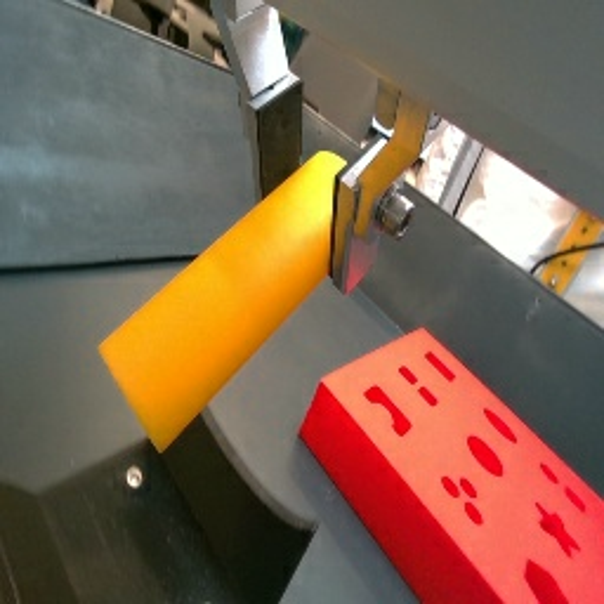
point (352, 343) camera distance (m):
0.483
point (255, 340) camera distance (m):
0.122
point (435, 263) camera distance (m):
0.555
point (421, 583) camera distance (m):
0.264
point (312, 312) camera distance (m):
0.491
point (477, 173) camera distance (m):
0.575
